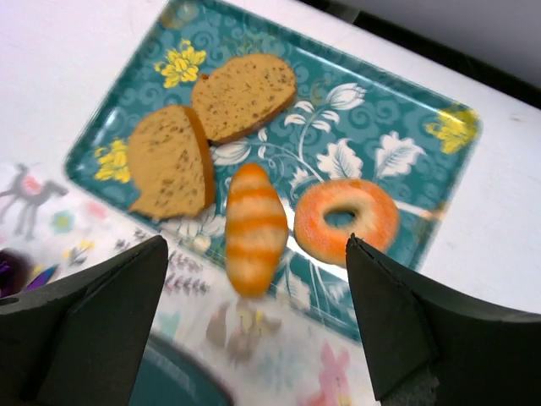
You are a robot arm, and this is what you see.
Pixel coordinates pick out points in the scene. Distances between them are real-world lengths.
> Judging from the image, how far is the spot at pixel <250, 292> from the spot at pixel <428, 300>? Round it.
9 in.
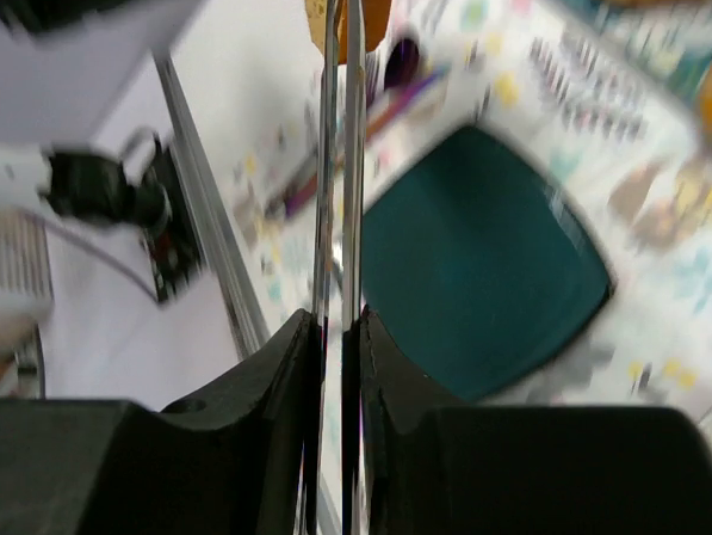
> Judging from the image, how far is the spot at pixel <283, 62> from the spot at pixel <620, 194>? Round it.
16 in.
